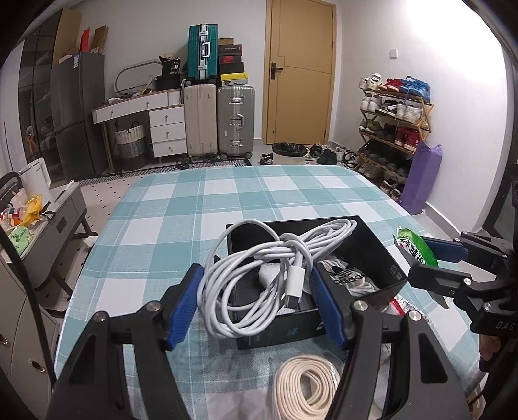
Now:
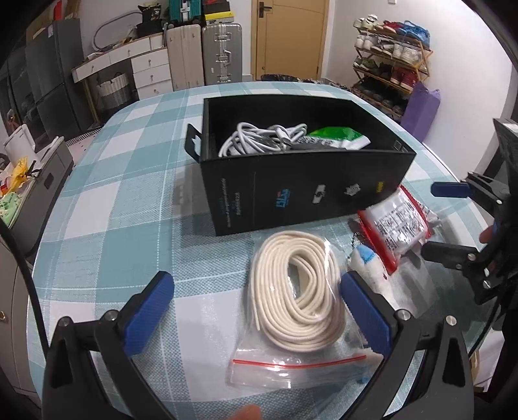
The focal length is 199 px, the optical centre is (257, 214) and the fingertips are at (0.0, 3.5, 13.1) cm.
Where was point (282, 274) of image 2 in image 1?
[296, 385]
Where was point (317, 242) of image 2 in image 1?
[323, 363]
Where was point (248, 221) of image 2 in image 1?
[264, 343]
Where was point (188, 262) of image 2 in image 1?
[215, 368]
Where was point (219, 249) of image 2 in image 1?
[241, 360]
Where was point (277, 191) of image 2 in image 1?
[288, 329]
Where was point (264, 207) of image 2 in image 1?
[278, 336]
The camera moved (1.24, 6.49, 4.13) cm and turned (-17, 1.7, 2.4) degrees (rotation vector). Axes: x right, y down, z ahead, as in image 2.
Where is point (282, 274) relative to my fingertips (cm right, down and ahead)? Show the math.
Match in image 1: (296, 385)
Lens distortion: too large to triangulate
Depth by eye ≈ 11.4 cm
Right of the camera = (x − centre x) × depth / focal length = (282 − 257) × 11.4 / 199 = 1.4 cm
Down from the camera = (y − centre y) × depth / focal length = (274 − 214) × 11.4 / 199 = 3.4 cm
From the fingertips = (right, down, depth) − fingertips = (1.4, 3.4, 11.4) − (0.0, 3.5, 13.1) = (1.4, -0.1, -1.7) cm
If I closed now, would that point be between the fingertips? yes
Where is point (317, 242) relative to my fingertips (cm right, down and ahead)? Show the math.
Match in image 1: (323, 363)
Lens distortion: too large to triangulate
Depth by eye ≈ 12.8 cm
Right of the camera = (x − centre x) × depth / focal length = (317 − 257) × 12.8 / 199 = 3.9 cm
Down from the camera = (y − centre y) × depth / focal length = (242 − 214) × 12.8 / 199 = 1.8 cm
From the fingertips = (right, down, depth) − fingertips = (3.9, 1.8, 12.8) − (0.0, 3.5, 13.1) = (3.9, -1.7, -0.3) cm
If I closed now, would that point be between the fingertips? maybe
